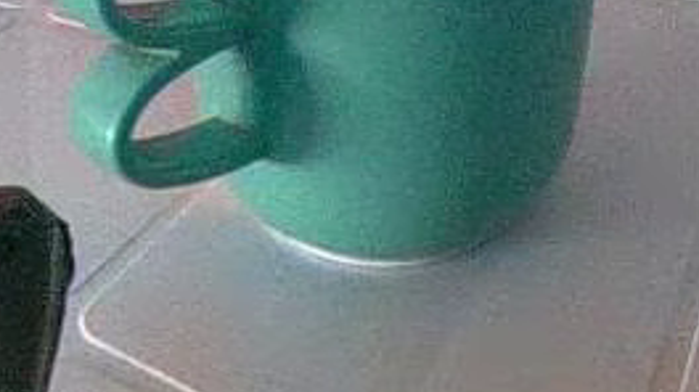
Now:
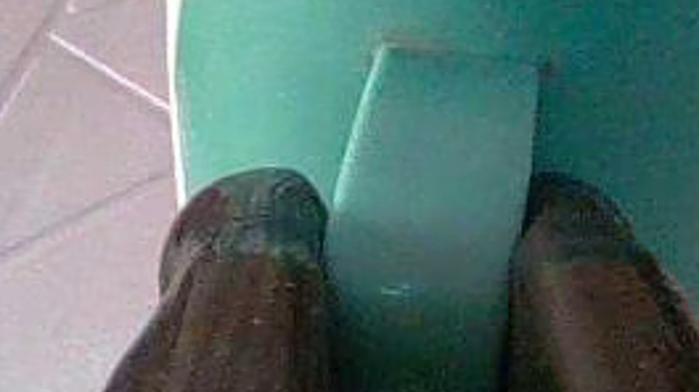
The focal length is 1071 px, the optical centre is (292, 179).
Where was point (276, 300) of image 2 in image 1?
on the gripper
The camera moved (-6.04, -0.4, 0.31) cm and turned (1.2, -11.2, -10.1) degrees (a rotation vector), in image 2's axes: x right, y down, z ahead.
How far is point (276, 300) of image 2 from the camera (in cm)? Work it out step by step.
Same point in image 1: it moves with the camera, so can't triangulate
Estimated depth ≈ 7.3 cm
